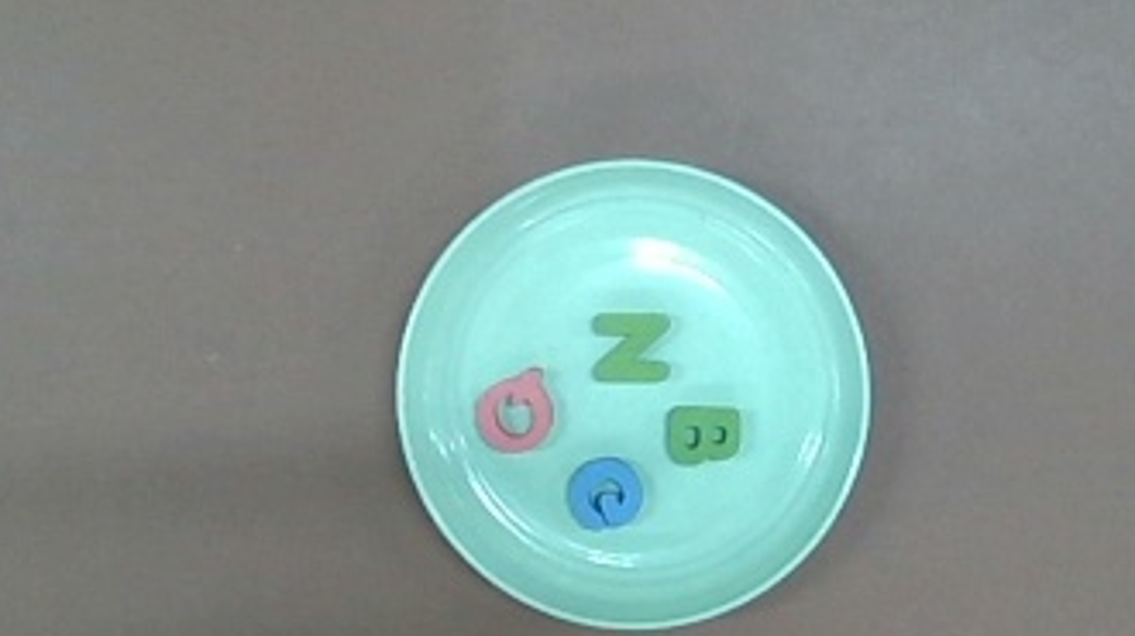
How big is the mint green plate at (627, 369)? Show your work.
True span ≈ 19.8 cm
Opposite edges: (632, 159), (632, 627)
Span in the image = 627 − 159 = 468 px
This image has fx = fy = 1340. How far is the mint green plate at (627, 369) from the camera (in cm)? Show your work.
Distance = focal length × true span / span in the image = 1340 × 19.8 / 468 = 56.7 cm
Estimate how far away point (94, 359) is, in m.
0.58
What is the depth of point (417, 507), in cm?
59.2
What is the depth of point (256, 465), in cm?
59.1
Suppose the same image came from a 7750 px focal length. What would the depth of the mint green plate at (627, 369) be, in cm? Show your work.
Distance = focal length × true span / span in the image = 7750 × 19.8 / 468 = 327.9 cm
